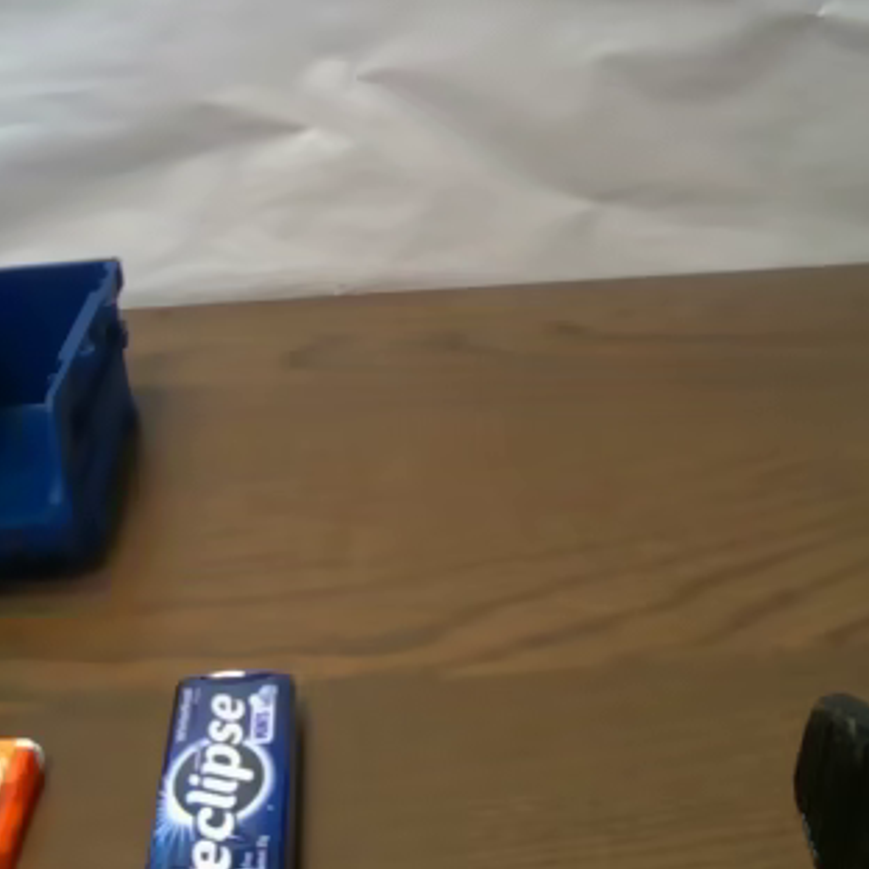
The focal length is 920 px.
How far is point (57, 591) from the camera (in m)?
0.375
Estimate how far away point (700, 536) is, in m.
0.388
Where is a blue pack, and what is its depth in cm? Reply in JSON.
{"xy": [226, 795], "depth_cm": 25.8}
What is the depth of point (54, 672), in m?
0.334
